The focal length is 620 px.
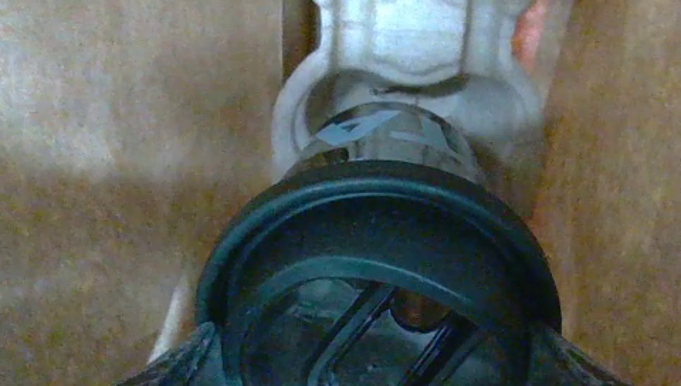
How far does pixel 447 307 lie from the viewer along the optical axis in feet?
0.43

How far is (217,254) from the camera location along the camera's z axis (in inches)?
5.39

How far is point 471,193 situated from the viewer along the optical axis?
12.8 centimetres

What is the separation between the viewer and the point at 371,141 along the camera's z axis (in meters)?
0.16

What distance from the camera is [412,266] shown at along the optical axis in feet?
0.39

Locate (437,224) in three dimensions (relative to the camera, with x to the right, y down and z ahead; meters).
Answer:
(0.020, 0.007, 0.127)

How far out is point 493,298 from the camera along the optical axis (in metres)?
0.12

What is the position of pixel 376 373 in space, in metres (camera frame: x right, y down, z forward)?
(0.009, 0.042, 0.140)

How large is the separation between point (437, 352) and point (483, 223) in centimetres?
3.1

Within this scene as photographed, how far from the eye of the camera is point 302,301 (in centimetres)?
13.3

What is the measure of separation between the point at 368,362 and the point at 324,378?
0.42 inches

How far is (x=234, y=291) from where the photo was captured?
135 mm

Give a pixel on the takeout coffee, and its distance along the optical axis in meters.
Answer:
(376, 321), 0.133 meters

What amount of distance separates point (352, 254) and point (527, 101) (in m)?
0.15
